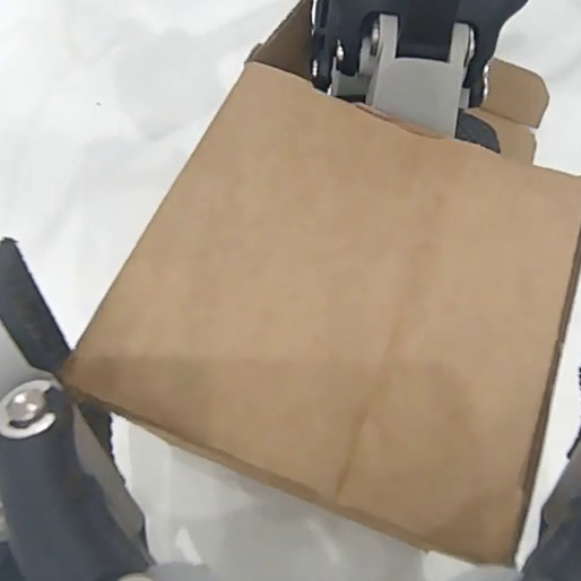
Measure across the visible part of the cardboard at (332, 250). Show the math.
Actual size ≈ 8.2 cm
Edge pixels: (173, 185), (561, 345)
Apparent size = √((561 - 173)² + (345 - 185)²) = 420 px
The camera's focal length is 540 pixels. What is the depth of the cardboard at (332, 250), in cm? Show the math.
Depth = focal length · actual size / apparent size = 540 · 8.2 / 420 = 10.5 cm
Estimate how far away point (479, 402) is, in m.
0.10
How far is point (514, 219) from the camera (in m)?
0.11
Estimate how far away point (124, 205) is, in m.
0.20
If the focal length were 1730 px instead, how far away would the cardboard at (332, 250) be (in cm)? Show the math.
Depth = focal length · actual size / apparent size = 1730 · 8.2 / 420 = 33.8 cm
